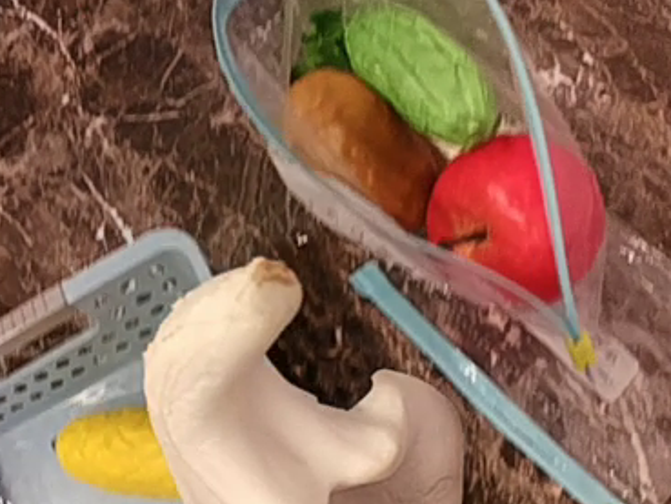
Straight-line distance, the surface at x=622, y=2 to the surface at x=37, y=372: 17.4 inches.
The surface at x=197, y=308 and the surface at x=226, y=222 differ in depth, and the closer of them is the surface at x=197, y=308.
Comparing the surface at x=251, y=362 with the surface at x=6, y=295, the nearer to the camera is the surface at x=251, y=362.
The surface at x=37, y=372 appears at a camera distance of 11.4 inches.
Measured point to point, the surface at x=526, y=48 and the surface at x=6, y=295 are 14.8 inches apart.
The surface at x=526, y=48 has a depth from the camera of 15.1 inches.
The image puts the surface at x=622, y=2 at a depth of 15.3 inches.
